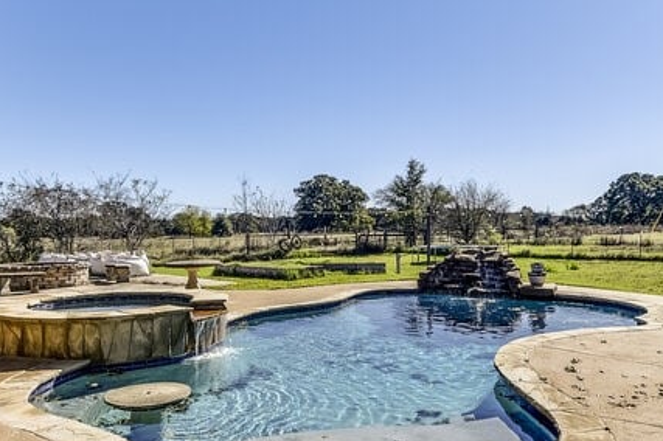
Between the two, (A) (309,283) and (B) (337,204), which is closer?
(A) (309,283)

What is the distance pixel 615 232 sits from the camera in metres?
38.0

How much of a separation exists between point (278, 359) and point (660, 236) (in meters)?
33.2

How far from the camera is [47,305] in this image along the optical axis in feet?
32.3

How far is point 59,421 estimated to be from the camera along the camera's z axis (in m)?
4.00

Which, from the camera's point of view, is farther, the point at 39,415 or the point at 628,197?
the point at 628,197

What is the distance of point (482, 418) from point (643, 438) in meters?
1.63

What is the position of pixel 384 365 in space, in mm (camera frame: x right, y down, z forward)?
(726, 2012, 6941)

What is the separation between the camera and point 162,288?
39.3ft

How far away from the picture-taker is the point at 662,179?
61.9 m

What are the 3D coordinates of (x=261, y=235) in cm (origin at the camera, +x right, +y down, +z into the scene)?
(-396, 86, 2854)

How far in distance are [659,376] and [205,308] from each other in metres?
6.45

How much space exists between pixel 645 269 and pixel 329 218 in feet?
92.4

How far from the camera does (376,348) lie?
784cm

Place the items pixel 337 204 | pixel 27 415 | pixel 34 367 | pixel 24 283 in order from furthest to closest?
pixel 337 204 → pixel 24 283 → pixel 34 367 → pixel 27 415

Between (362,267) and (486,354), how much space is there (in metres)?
10.3

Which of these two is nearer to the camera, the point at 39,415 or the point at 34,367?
the point at 39,415

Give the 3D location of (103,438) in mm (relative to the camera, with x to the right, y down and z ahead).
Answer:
(-1672, 1600, 3679)

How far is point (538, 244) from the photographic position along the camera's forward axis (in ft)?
93.6

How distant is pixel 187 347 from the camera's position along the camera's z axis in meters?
7.03

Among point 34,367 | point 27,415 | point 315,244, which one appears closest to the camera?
point 27,415

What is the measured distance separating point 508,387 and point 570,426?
65.8 inches

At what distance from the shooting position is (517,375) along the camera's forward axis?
5.15 metres
